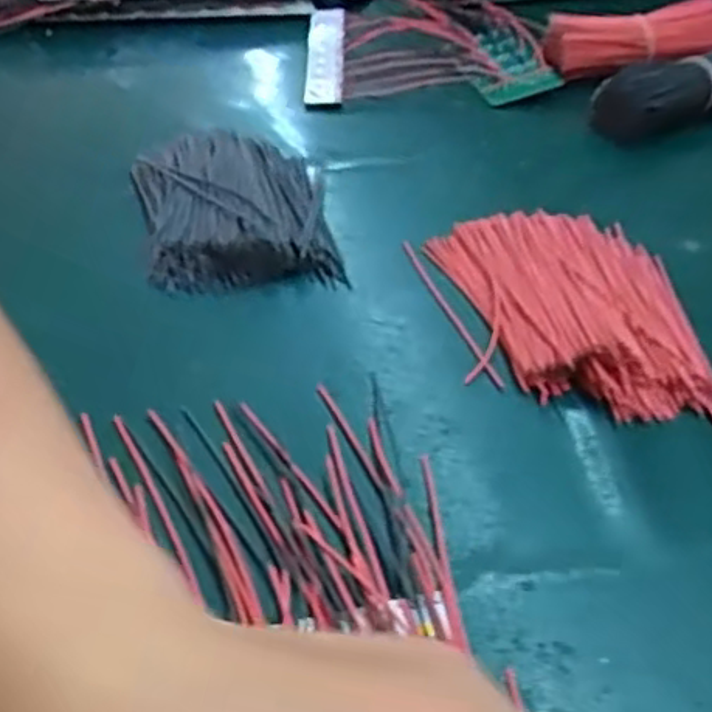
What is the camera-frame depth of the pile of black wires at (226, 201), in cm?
45.9
